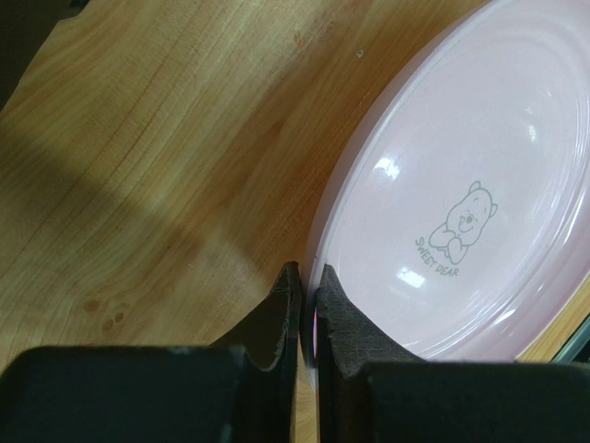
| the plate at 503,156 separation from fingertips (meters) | 0.103 |
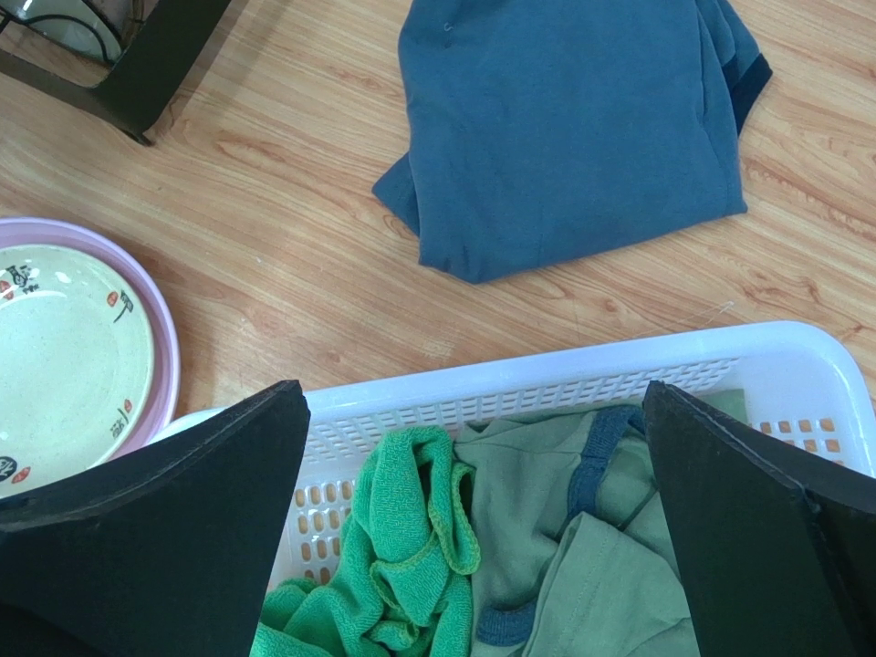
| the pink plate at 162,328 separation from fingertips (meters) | 0.286 |
